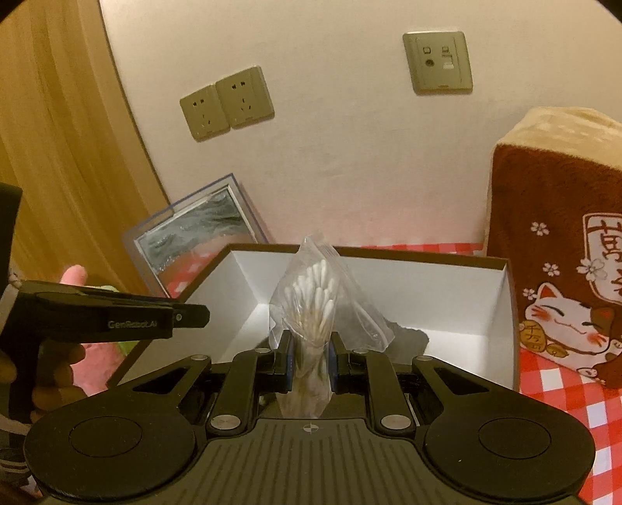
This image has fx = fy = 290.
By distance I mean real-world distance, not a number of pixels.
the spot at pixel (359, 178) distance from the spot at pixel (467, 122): 19 cm.
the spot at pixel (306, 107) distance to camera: 38 cm.
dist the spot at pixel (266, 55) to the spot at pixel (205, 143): 20 cm.
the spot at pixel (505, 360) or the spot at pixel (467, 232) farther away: The spot at pixel (467, 232).
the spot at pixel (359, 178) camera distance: 43 cm.
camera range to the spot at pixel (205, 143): 46 cm.
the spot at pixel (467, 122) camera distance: 32 cm.
